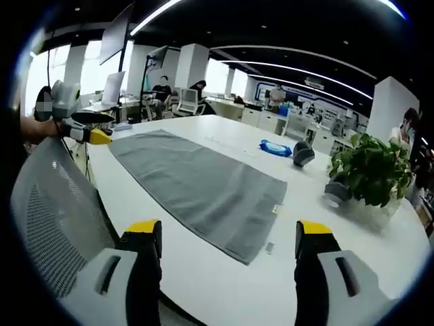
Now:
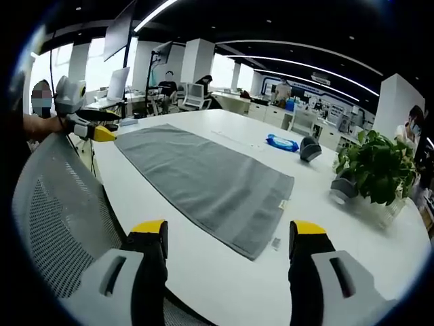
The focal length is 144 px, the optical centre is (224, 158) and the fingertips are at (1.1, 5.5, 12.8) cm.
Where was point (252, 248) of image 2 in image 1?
[246, 253]
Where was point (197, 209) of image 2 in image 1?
[190, 214]
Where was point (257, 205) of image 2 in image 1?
[250, 210]
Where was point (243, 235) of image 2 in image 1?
[237, 240]
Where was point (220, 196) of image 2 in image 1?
[213, 202]
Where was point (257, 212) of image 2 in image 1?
[250, 217]
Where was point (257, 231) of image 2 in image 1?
[250, 236]
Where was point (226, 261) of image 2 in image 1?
[220, 265]
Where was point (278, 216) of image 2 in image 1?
[271, 221]
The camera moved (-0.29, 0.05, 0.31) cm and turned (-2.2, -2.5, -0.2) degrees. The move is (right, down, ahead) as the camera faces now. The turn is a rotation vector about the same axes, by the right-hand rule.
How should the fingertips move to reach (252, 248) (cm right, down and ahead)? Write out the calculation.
In image 1: (246, 253)
Lens distortion: too large to triangulate
Depth ≈ 22.1 cm
Right of the camera ≈ 5.1 cm
Down from the camera ≈ 16.6 cm
From the fingertips = (right, down, depth) - fingertips = (5.1, 16.6, 22.1) - (1.1, 5.5, 12.8) = (4.0, 11.1, 9.3) cm
If I closed now, would that point be between the fingertips? no
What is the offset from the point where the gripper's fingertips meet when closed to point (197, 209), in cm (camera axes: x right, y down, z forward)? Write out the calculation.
In image 1: (190, 214)
Lens distortion: small
Without the rotation = (190, 214) rotated by (2.2, 2.5, 0.2) degrees = (197, 207)
Shift in y = 207 - 209 = -2 px, too small to triangulate
Depth ≈ 28.8 cm
Right of the camera ≈ -5.8 cm
Down from the camera ≈ 11.0 cm
From the fingertips = (right, down, depth) - fingertips = (-5.8, 11.0, 28.8) - (1.1, 5.5, 12.8) = (-6.9, 5.5, 16.0) cm
If I closed now, would that point be between the fingertips? no
